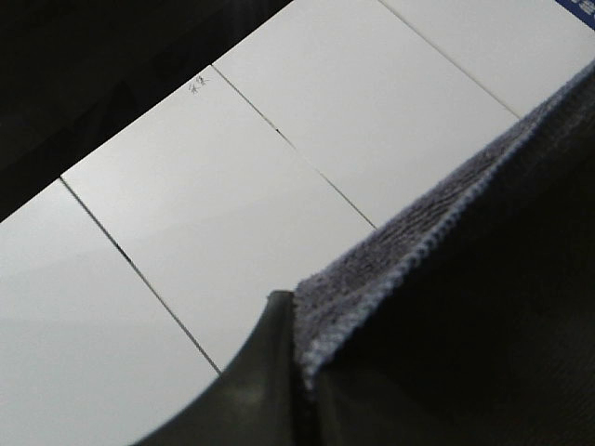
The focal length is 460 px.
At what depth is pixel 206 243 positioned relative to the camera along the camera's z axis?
89.1 centimetres

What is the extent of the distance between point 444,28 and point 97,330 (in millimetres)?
964

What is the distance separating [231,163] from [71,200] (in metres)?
0.312

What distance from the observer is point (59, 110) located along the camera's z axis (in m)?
2.319

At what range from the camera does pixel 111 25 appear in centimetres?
238.5

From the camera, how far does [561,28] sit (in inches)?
42.47

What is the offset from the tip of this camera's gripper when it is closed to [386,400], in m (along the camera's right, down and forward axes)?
(0.014, -0.002, -0.050)

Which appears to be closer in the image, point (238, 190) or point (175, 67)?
point (238, 190)

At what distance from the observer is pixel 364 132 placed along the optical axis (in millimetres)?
979

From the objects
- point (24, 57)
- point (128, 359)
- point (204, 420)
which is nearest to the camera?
point (204, 420)

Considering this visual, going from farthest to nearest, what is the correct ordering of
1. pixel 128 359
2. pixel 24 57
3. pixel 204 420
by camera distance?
1. pixel 24 57
2. pixel 128 359
3. pixel 204 420

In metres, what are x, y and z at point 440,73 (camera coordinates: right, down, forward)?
(0.321, -0.286, 1.025)

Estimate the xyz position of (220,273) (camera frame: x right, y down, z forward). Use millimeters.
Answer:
(-144, 136, 880)

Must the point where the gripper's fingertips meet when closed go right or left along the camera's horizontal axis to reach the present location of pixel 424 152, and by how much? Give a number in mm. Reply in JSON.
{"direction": "right", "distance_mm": 274}

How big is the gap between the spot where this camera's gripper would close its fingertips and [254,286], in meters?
0.775

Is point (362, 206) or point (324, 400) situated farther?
point (362, 206)

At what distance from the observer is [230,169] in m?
0.932

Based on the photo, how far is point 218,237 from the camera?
2.941ft

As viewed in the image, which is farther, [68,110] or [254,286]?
[68,110]

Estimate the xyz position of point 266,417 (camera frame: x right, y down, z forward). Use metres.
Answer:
(-0.004, 0.030, 0.065)

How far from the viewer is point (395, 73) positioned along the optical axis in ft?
3.335

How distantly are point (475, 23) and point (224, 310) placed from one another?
2.777 ft

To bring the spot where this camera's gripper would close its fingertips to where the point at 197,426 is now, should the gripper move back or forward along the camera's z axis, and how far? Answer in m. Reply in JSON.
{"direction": "back", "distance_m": 0.058}

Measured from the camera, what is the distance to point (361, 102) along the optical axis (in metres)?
0.994

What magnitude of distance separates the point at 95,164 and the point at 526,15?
3.330 feet

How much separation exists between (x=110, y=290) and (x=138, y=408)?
0.214 m

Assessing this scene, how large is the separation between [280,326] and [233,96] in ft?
3.020
